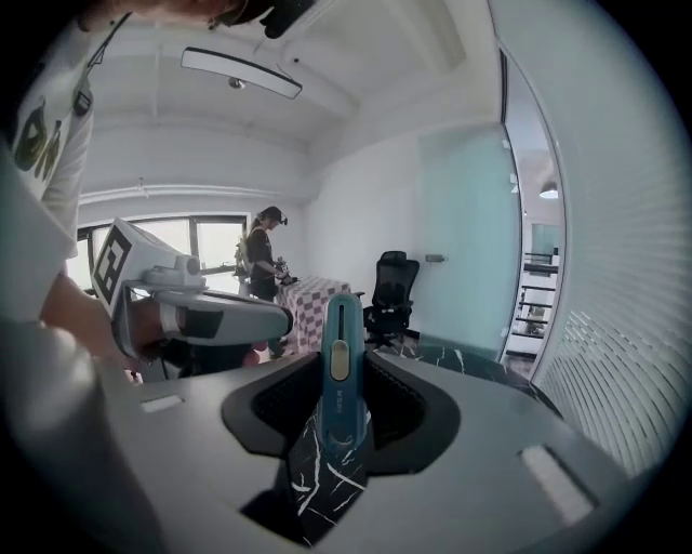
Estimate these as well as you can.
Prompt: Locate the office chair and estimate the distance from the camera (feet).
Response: (390, 285), 6.0 ft

